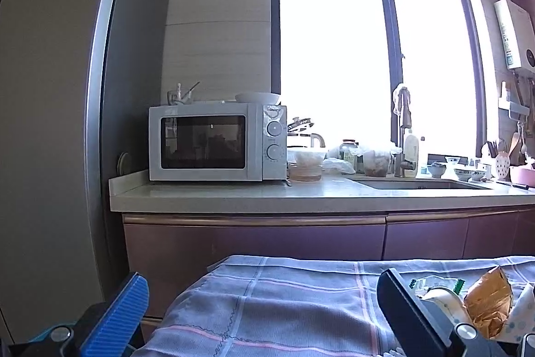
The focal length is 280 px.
Suppose the robot wants the fridge at 51,56 dead centre in its view. Should it rotate the camera left or right?
=> left
Which side, right or left, should the arm veer to avoid clipping the gold wrapper at 489,299?
=> left
